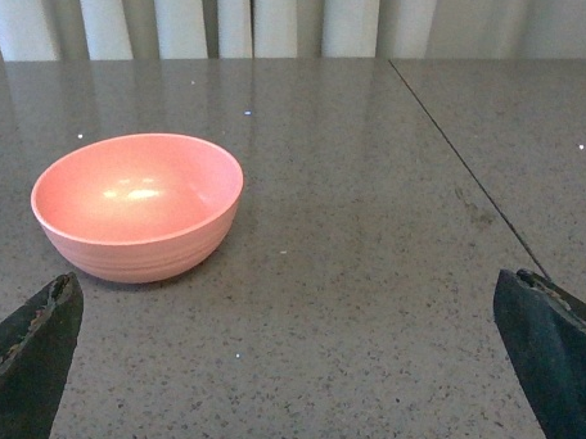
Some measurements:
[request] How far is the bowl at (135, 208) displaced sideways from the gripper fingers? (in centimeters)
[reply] 8 centimeters left
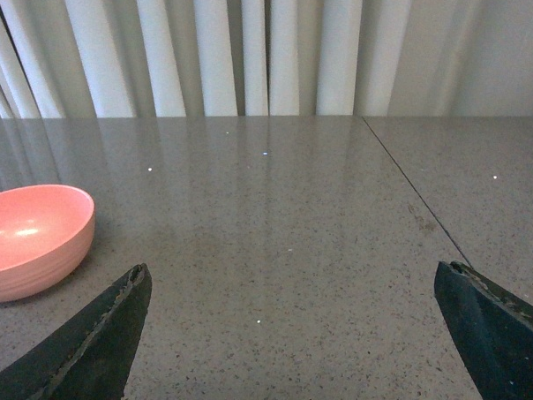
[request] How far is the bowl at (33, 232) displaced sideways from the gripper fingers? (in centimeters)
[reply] 24 centimeters left
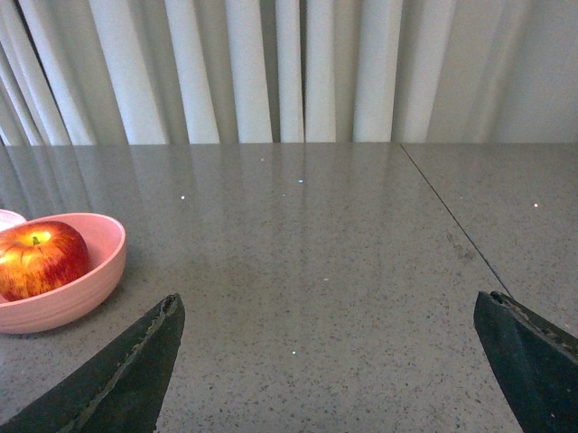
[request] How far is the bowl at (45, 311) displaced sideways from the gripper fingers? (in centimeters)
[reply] 19 centimeters left
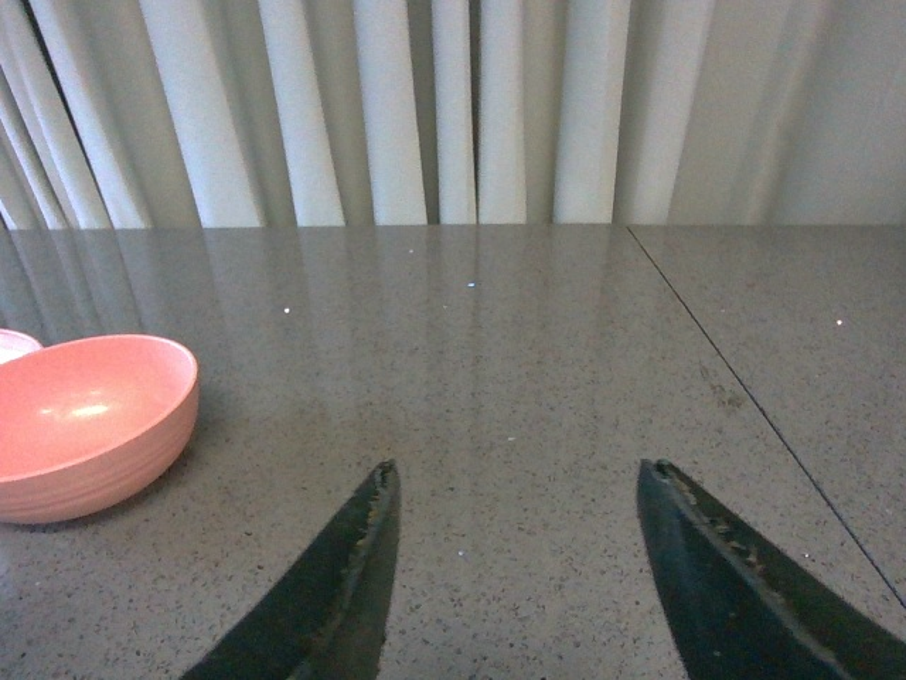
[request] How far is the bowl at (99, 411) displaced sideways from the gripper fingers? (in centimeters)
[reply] 24 centimeters left
